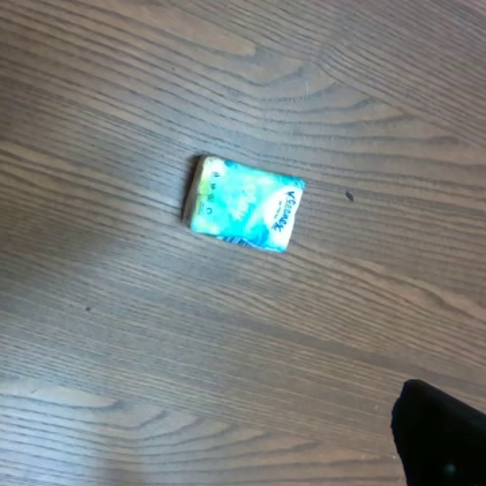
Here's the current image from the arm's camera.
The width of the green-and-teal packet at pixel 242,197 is 52 millimetres.
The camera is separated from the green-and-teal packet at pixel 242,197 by 298 millimetres.
